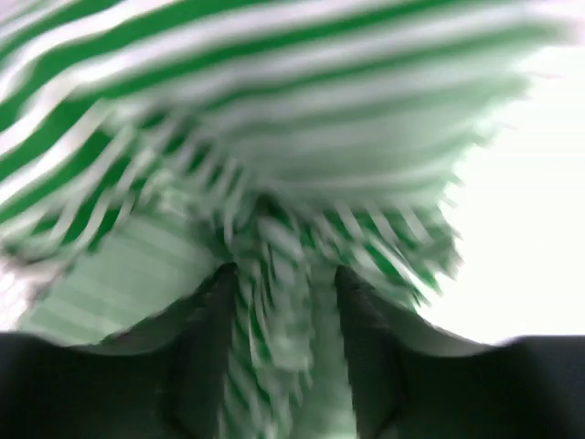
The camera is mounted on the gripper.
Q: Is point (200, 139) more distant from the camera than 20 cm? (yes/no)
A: no
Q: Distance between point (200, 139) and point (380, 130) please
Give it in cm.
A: ~5.3 cm
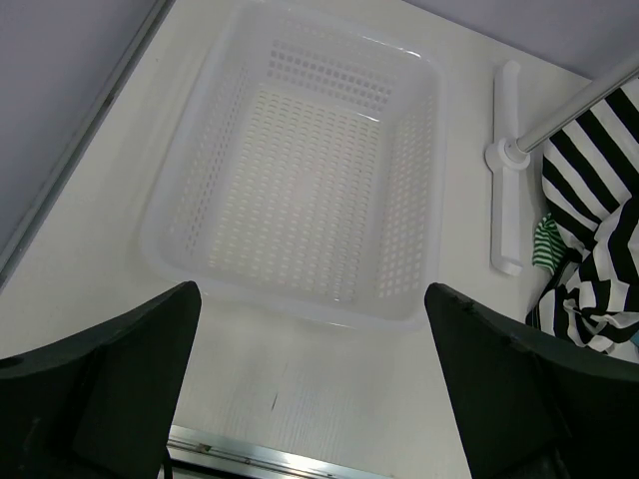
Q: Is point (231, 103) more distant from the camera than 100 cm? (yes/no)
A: no
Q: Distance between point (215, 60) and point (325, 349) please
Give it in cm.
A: ~32.6 cm
